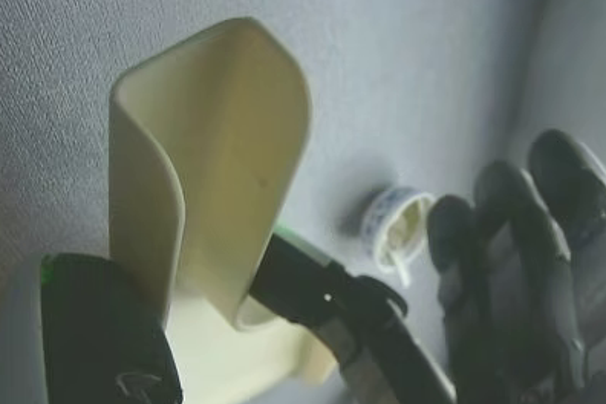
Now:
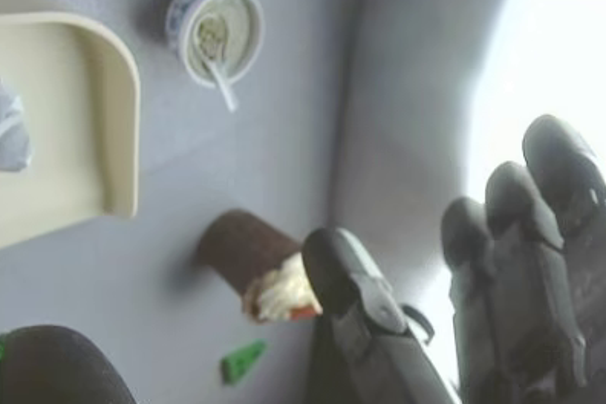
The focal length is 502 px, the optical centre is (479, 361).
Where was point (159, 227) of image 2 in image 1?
[330, 375]
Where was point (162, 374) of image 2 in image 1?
out of view
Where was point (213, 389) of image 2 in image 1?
out of view
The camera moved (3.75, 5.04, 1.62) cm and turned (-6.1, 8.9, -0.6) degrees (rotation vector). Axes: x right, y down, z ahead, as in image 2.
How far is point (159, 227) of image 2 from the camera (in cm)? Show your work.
In image 1: (330, 375)
Lens distortion: small
With the camera's turn undone = (330, 375) rotated by (6.1, -8.9, 0.6) degrees = (240, 318)
Parallax in y = 318 − 227 = 91 px
Pixels from centre = 318 − 361 = -43 px
Depth = (focal length × move down − pixels from centre × move ahead) / parallax = (502 × 5.04 − (-43) × 1.62) / 91 = (2530.08 − (-69.66)) / 91 = 2599.74 / 91 = 28.6 cm
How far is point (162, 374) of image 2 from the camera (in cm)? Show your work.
In image 1: out of view, so can't triangulate
Depth ≈ 38.3 cm
